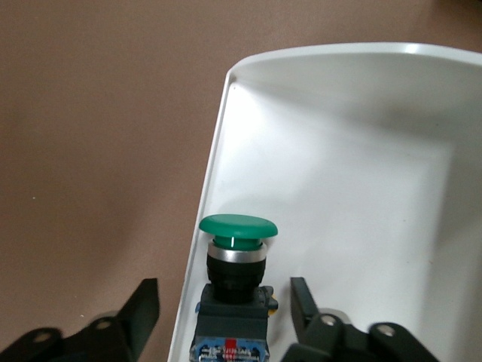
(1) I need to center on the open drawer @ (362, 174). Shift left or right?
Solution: Right.
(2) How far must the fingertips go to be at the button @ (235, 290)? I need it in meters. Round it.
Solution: 0.02 meters.
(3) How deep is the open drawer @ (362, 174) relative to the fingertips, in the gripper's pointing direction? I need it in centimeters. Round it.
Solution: 3 centimeters.
